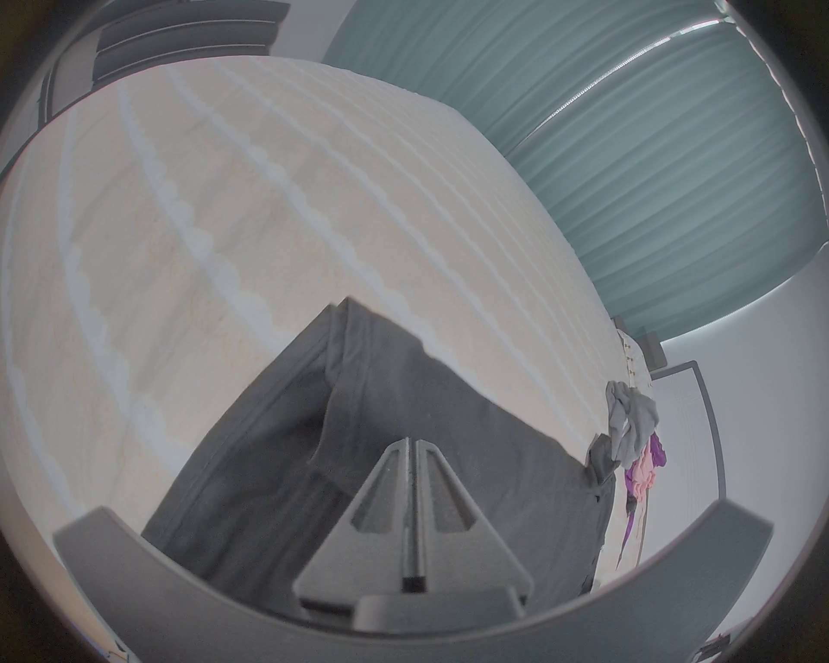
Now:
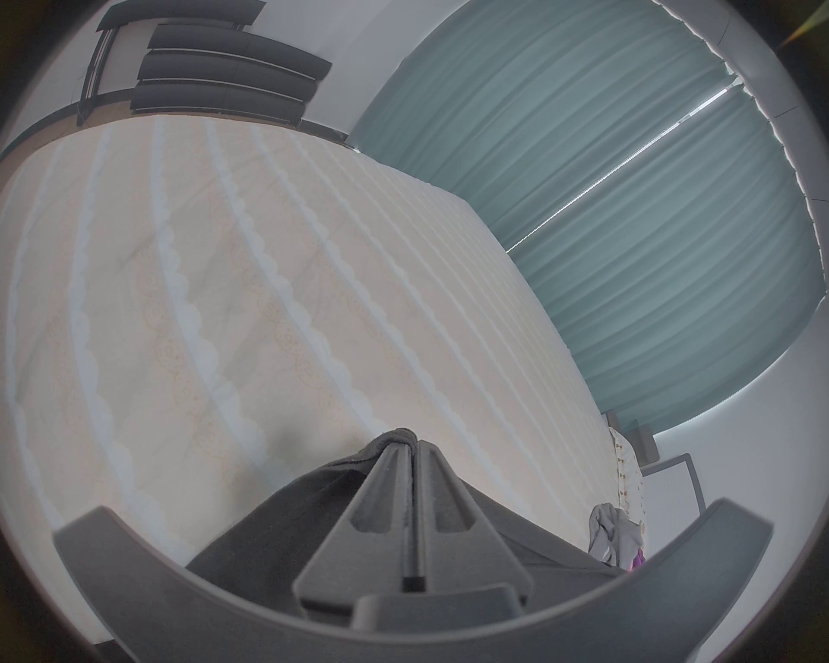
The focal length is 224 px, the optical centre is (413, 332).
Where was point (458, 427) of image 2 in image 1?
[477, 252]
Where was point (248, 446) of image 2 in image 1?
[317, 223]
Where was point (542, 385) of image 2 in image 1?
[548, 258]
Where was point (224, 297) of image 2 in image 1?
[279, 144]
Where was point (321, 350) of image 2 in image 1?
[361, 177]
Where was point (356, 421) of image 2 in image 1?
[397, 222]
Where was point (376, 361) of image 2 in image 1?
[403, 191]
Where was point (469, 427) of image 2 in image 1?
[486, 255]
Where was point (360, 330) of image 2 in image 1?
[387, 172]
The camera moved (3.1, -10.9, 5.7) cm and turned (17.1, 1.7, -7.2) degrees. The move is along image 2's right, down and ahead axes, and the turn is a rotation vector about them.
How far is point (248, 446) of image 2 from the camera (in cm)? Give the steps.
Match in image 1: (317, 223)
Lens distortion: too large to triangulate
Estimated depth ≈ 10.5 cm
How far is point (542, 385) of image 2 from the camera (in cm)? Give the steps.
Match in image 1: (548, 258)
Lens distortion: too large to triangulate
Estimated depth ≈ 46.2 cm
